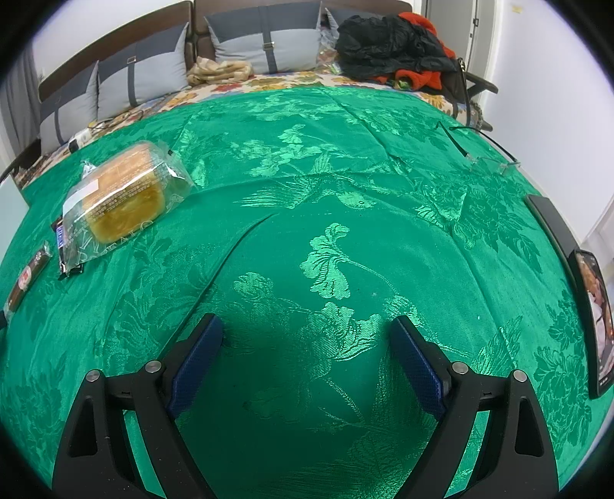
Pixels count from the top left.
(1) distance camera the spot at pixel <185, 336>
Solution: 10.9 cm.
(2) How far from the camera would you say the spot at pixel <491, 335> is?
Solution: 10.3 cm.
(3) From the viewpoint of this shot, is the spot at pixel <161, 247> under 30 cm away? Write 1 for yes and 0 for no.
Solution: 1
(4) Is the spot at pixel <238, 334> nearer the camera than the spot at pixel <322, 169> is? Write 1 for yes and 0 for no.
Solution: 1
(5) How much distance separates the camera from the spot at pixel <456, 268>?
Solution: 13.3 cm.
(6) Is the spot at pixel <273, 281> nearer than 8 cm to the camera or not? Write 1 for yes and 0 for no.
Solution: 0
